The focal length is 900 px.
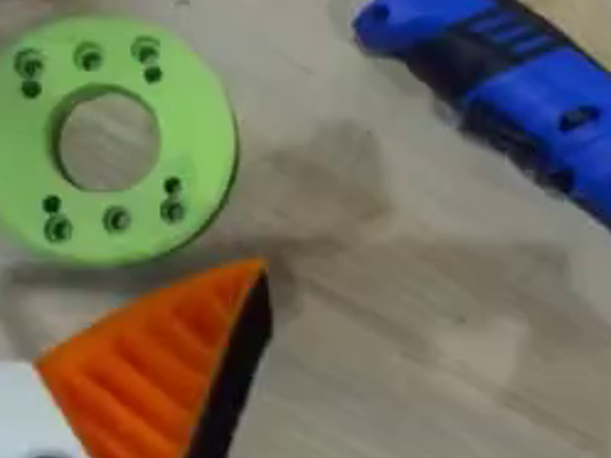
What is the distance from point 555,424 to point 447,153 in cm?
12.0

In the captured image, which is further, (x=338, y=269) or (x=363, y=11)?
(x=338, y=269)

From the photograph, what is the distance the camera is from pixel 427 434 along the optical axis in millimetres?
354

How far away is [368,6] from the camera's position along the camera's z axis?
325mm

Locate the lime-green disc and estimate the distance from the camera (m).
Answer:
(104, 144), 0.337 m

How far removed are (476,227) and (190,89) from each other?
0.402 feet

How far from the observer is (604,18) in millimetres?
367

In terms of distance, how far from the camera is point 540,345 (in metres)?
0.36

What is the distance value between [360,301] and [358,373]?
28 millimetres

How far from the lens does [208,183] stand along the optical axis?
330 mm

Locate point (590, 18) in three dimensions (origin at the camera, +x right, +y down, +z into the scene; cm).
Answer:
(11.9, -8.9, 36.6)

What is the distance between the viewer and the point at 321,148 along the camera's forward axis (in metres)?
0.35

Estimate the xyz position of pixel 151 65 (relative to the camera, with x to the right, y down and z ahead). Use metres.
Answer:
(-0.053, -0.058, 0.329)

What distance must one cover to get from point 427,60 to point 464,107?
0.076 feet

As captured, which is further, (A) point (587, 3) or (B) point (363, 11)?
(A) point (587, 3)

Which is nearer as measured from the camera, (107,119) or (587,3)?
(107,119)

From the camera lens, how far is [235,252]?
348 millimetres

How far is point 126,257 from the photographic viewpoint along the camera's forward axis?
325 mm

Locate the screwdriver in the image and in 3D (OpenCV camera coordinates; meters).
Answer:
[582,129], at (0.102, -0.037, 0.323)
